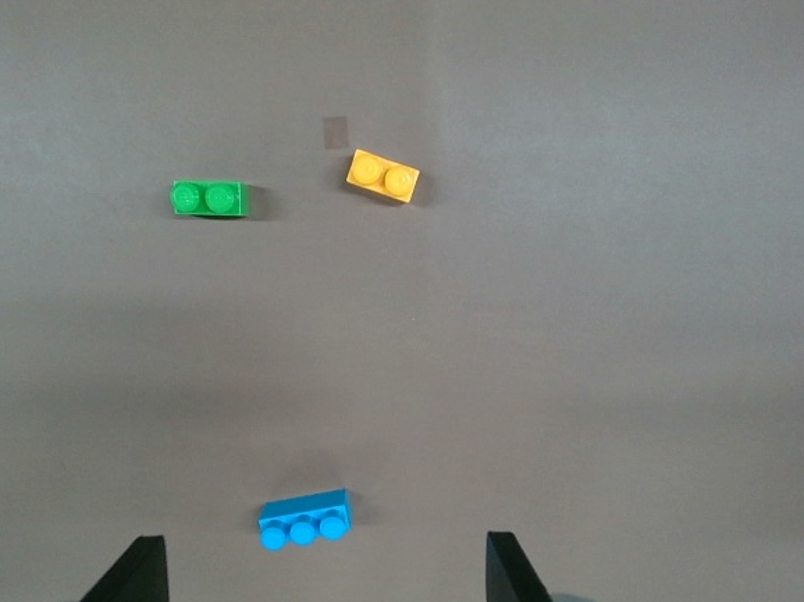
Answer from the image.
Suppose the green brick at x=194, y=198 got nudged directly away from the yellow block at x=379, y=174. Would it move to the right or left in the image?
left
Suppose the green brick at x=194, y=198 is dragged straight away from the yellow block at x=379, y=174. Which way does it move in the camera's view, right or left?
left
